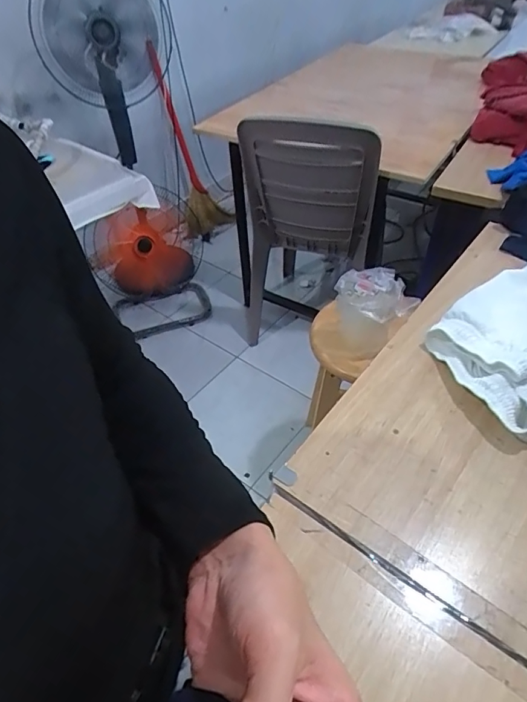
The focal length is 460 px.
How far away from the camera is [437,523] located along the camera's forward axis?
0.538 metres

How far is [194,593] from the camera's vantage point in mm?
274

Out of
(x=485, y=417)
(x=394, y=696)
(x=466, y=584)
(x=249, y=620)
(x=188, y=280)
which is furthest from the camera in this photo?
(x=188, y=280)

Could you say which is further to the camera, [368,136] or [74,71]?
[74,71]

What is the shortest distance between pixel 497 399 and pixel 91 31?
5.825ft

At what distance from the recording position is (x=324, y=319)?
1.083 meters

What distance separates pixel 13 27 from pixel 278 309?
137.5 cm

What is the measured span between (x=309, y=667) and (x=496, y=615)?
1.102 feet

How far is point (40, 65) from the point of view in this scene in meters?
1.577

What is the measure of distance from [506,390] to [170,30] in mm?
2272

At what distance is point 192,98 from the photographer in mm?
2495

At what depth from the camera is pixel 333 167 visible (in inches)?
54.42

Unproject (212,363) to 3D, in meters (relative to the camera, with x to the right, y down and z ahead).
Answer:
(-0.219, 0.056, 1.966)

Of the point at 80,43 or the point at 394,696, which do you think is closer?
the point at 394,696

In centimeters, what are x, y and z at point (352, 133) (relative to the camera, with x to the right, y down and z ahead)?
(24.7, -60.4, 127.2)

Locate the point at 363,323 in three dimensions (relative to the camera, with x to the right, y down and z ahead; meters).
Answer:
(0.222, -0.061, 1.019)

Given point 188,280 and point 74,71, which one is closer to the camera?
point 74,71

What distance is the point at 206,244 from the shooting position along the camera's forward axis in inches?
105.30

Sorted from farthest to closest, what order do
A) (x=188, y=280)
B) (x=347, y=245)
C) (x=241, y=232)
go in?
(x=188, y=280) > (x=241, y=232) > (x=347, y=245)

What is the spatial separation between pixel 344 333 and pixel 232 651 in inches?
32.96

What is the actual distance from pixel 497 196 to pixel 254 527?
3.982 feet

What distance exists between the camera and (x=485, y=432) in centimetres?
62.2

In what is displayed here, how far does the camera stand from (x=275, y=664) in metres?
0.211
